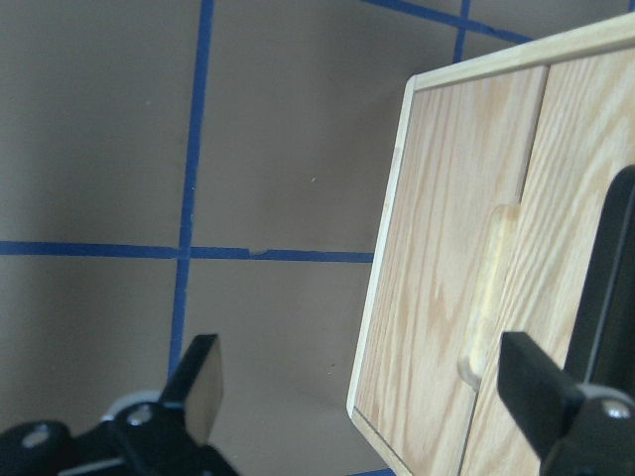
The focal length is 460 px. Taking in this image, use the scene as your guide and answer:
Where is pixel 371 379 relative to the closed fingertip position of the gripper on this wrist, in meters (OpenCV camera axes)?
(0.031, 0.095, 0.273)

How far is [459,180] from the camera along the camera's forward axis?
0.348m

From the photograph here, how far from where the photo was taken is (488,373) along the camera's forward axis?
0.303 m

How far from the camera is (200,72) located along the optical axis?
1.194 feet

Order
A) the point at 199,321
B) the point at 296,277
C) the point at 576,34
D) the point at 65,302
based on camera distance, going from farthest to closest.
the point at 296,277 > the point at 199,321 > the point at 65,302 > the point at 576,34

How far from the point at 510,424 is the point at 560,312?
0.255ft

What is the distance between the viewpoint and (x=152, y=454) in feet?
0.286

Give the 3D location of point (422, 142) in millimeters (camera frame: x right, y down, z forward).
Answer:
(83, -81, 399)

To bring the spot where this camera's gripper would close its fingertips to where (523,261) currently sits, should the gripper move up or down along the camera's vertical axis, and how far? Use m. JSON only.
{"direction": "up", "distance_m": 0.023}

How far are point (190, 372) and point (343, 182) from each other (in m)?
0.321

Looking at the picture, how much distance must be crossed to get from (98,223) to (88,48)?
0.420 ft

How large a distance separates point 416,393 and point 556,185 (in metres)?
0.194

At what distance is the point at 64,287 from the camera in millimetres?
354

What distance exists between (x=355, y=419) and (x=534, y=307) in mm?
245

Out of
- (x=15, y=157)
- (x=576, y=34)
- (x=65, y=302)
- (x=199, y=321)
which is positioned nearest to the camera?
(x=576, y=34)

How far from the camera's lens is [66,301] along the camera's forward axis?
356 millimetres

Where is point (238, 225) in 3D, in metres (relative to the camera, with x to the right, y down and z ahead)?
(-0.074, -0.009, 0.396)

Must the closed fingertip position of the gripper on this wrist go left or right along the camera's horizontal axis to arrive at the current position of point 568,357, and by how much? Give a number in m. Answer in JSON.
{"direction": "right", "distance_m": 0.102}

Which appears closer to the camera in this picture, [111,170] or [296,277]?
[111,170]

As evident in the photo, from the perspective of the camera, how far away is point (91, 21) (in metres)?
0.331

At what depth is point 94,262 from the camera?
0.359 metres

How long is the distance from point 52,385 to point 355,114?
336 mm

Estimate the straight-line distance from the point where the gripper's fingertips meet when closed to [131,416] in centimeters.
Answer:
8.1

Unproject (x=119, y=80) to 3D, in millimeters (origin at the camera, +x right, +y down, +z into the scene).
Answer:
(-153, -116, 344)

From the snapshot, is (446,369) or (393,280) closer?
(446,369)

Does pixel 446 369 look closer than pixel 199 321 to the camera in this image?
Yes

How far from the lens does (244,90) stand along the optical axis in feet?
1.244
